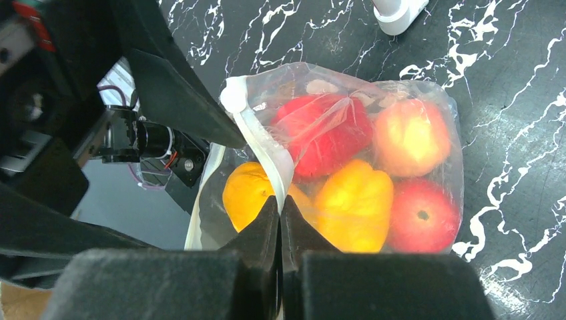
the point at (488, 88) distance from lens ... 288mm
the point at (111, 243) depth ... 120mm
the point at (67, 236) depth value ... 110mm
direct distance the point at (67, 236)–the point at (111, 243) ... 16mm
